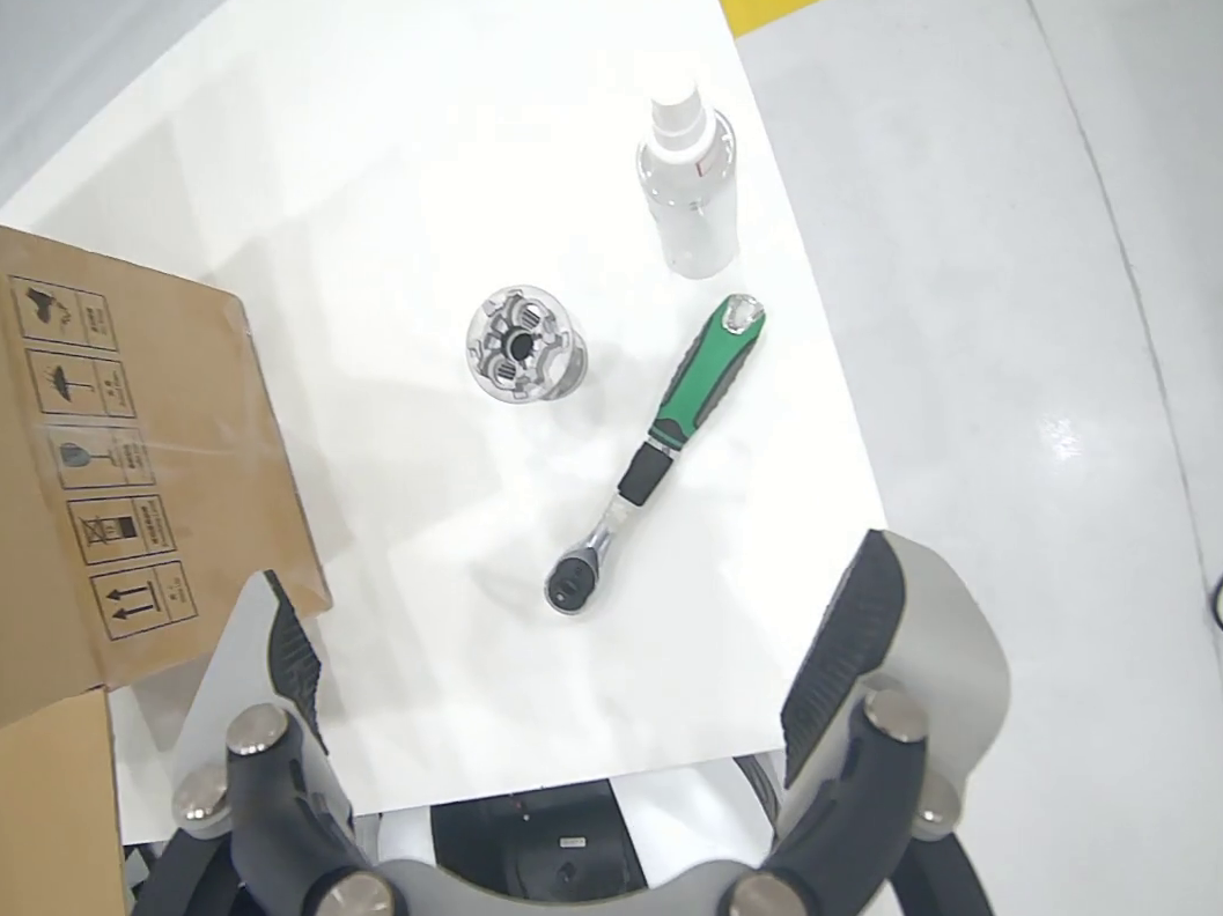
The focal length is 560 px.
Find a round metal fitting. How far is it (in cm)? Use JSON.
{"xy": [528, 347], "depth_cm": 28.7}
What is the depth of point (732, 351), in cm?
28.4
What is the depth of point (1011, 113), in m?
0.74
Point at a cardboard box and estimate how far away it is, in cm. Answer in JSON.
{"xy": [95, 422], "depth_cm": 28.4}
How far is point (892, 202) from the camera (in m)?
0.81
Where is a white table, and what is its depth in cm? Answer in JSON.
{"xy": [385, 110], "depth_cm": 34.7}
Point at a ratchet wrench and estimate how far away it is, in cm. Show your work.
Position in the image: (665, 447)
Opposite edges: (561, 610), (753, 296)
Span in the image = √((753 - 561)² + (610 - 296)²) = 368 px
Real span ≈ 20.1 cm
Depth = focal length · real span / span in the image = 560 · 20.1 / 368 = 30.6 cm
